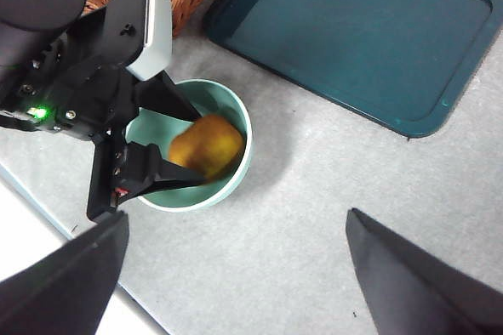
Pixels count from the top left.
Query: left or right to line up w/ the dark tray at <386, 36>?
Result: right
Query: From fingertips to the bowl at <210, 97>, what's the distance?
Result: 246 mm
Query: Please estimate how far the dark tray at <386, 36> lies ahead of the gripper tips along its pointing axis.
Result: 273 mm
